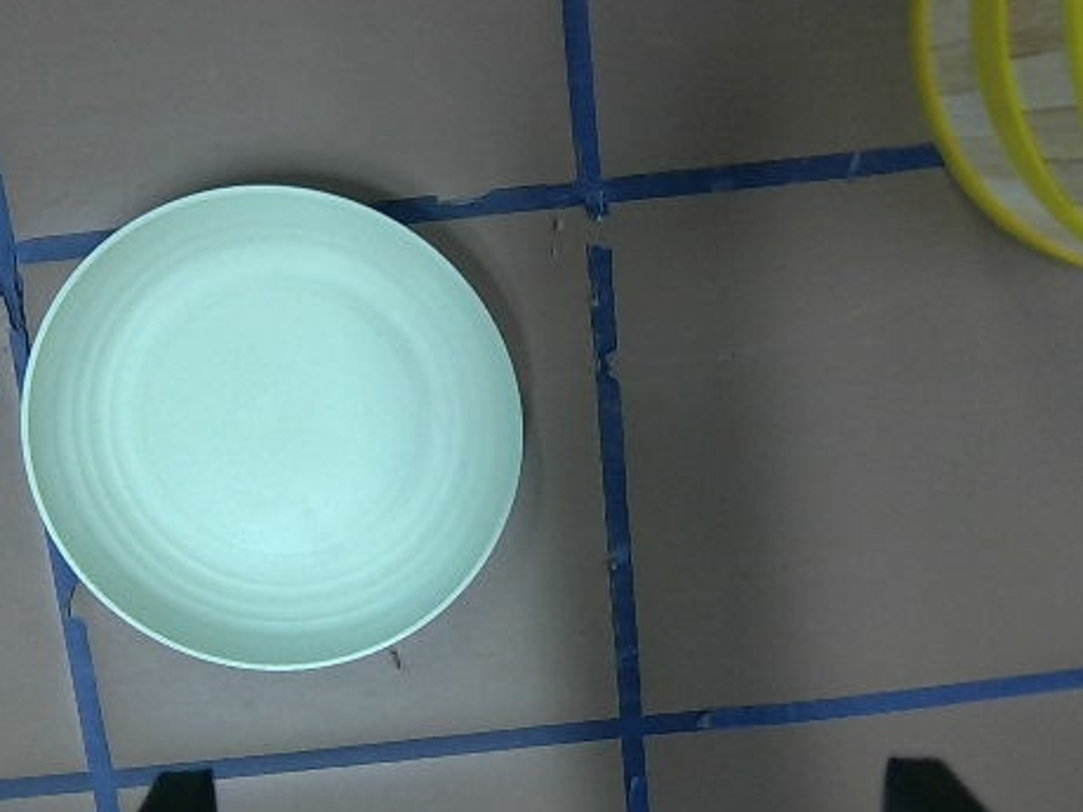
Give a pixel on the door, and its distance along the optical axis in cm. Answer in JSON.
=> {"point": null, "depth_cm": null}
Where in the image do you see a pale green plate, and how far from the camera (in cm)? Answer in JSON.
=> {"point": [276, 427], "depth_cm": 45.7}
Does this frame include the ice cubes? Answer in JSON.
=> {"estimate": false}
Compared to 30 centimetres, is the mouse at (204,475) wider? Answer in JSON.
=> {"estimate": null}
